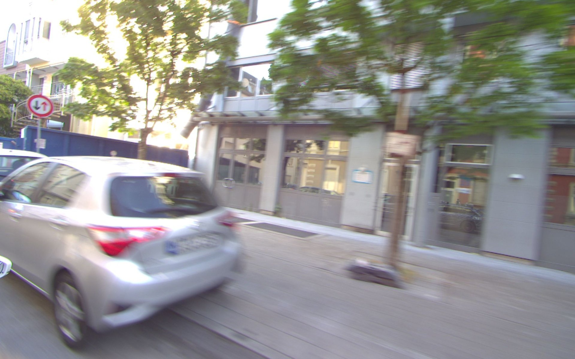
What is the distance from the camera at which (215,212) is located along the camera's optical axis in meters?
3.08

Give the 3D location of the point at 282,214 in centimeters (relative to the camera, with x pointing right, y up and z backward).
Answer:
(-25, -101, -1136)

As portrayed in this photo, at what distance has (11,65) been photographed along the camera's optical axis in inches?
1019

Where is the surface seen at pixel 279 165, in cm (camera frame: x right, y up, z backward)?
(-37, 80, -1143)

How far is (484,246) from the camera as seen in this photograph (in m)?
7.94

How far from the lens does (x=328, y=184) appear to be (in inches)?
411

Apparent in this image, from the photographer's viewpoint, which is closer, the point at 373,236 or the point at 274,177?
the point at 373,236

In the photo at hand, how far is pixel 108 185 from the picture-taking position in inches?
98.9

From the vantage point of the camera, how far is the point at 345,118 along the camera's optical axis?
5.12 meters

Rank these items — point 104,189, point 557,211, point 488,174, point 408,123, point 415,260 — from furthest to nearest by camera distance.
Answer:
point 488,174 → point 557,211 → point 415,260 → point 408,123 → point 104,189

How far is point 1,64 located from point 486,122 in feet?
129

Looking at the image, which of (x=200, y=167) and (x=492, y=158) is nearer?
(x=492, y=158)

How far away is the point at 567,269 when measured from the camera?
7.16 m

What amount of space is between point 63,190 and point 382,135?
27.5ft

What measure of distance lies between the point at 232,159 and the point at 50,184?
32.3ft

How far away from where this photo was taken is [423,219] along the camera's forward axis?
26.4ft

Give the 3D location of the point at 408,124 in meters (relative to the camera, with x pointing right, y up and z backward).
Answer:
(2.05, 1.03, -5.06)

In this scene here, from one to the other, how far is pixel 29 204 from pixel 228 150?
1262 centimetres

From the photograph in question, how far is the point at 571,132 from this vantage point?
286 inches

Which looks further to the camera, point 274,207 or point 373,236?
point 274,207

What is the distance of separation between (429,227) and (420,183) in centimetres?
128

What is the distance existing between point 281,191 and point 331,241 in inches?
163

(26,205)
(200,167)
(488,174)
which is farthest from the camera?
(200,167)
